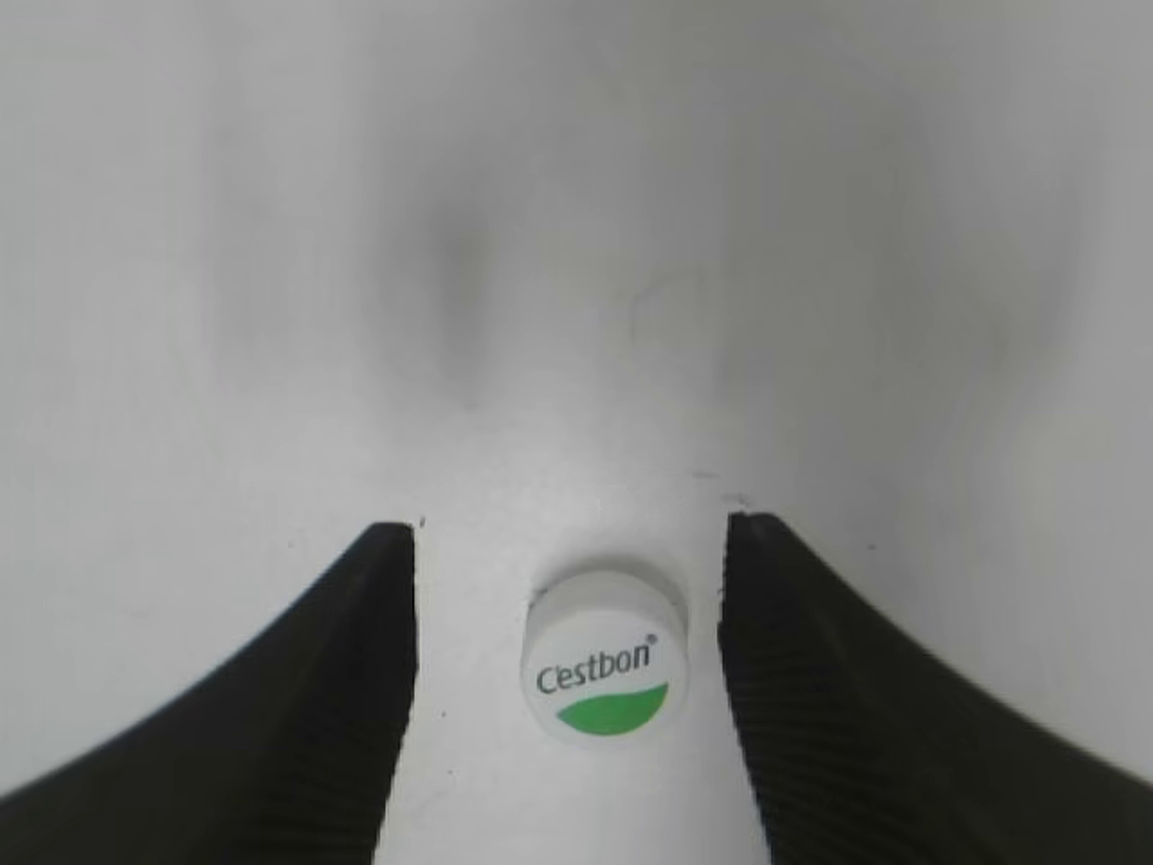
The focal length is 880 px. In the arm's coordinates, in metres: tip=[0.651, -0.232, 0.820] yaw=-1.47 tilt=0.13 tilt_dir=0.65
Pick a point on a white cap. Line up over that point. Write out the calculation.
White cap: at (606, 658)
Where the gripper would land: (581, 486)
Offset right in the picture ≈ 0.005 m
Offset up in the picture ≈ -0.029 m
Picture right, in the arm's axes = (cos(yaw), sin(yaw)) = (cos(-1.47), sin(-1.47)) = (0.101, -0.995)
Picture up, in the arm's axes = (-sin(yaw), cos(yaw)) = (0.995, 0.101)
Move = offset right × picture right + offset up × picture up = 0.005 × (0.101, -0.995) + (-0.029) × (0.995, 0.101) = (-0.028, -0.008) m
Target = tip + move = (0.651, -0.232) + (-0.028, -0.008) = (0.623, -0.240) m
Length of the move = √((-0.028)² + (-0.008)²) = 0.029 m
Lined up before moving (within 0.02 m)? 0.029 ≥ 0.02, so no
